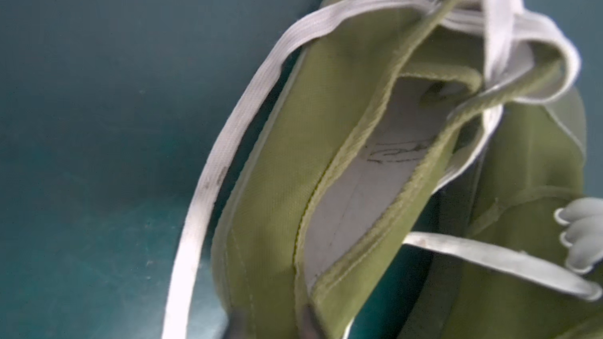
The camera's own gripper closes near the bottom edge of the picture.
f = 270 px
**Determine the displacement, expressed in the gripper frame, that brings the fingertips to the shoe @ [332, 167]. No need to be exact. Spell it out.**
Right one inch / up two inches / forward one inch.

